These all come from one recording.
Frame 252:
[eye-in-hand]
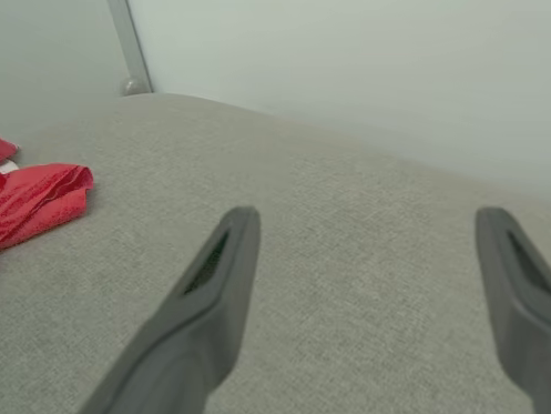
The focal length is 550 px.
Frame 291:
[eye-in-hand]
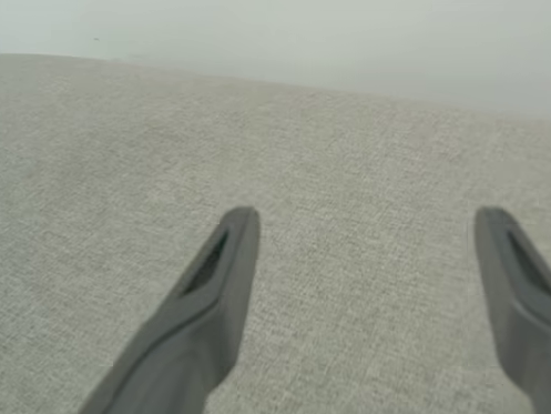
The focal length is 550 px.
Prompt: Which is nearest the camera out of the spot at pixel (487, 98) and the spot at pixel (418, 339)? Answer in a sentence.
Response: The spot at pixel (418, 339) is in front.

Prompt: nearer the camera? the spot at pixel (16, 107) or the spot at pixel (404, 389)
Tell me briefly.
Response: Should be the spot at pixel (404, 389).

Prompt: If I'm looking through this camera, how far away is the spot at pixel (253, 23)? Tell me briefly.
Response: 59.4 centimeters or so.

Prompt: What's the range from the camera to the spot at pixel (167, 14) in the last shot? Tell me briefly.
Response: About 66.0 centimeters from the camera.

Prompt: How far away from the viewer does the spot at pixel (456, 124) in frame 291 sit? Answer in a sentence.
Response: I'd estimate 31.8 centimeters.

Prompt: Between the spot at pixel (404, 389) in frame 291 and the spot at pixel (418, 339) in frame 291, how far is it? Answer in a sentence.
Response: That's roughly 2.1 centimeters.

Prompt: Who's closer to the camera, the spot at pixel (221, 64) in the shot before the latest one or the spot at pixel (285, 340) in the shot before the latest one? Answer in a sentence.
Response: It looks like the spot at pixel (285, 340) in the shot before the latest one is nearer.

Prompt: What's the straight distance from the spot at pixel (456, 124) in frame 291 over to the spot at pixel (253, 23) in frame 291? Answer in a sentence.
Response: That's roughly 34.2 centimeters.

